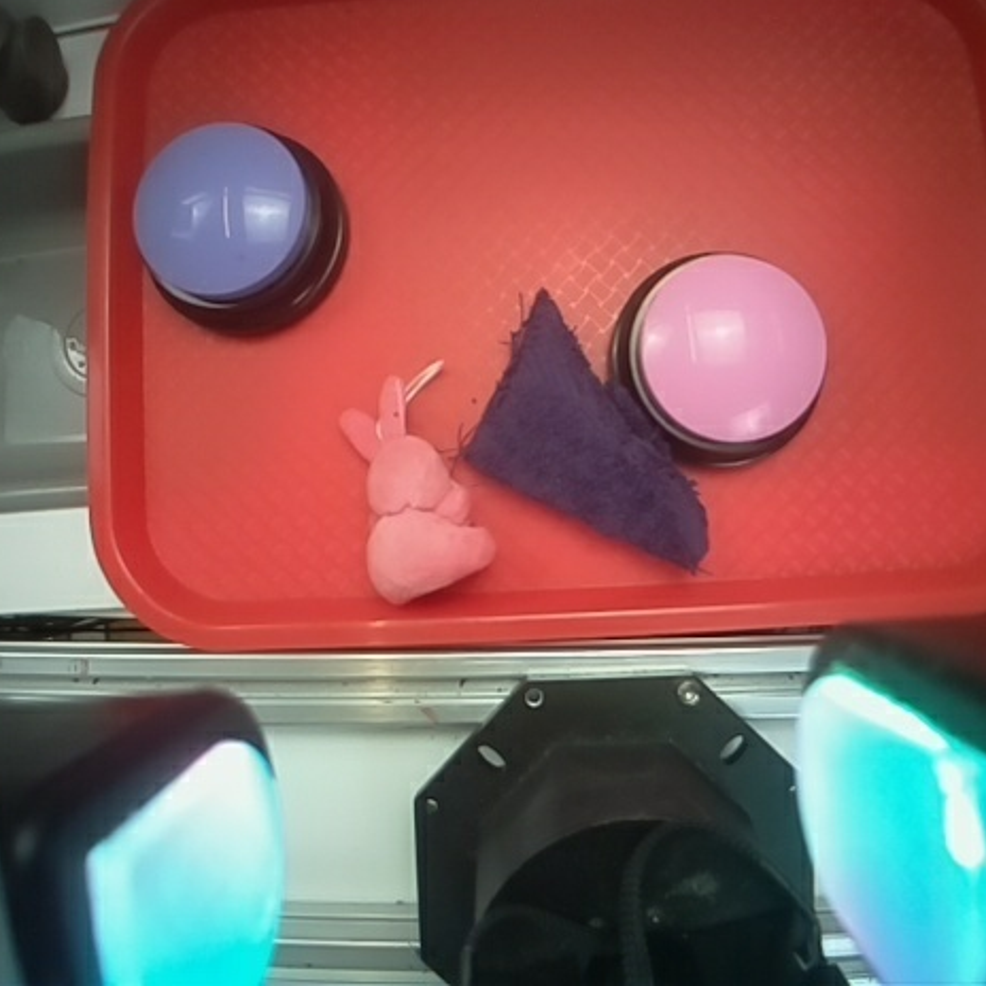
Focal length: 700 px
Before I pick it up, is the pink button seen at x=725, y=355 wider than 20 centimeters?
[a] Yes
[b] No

b

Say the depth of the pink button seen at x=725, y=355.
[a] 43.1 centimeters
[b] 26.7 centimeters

b

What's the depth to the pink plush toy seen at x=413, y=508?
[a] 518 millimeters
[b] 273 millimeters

b

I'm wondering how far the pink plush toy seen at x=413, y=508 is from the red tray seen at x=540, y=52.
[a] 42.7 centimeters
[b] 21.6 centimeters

b

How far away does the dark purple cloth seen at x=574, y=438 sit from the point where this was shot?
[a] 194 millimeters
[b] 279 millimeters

b

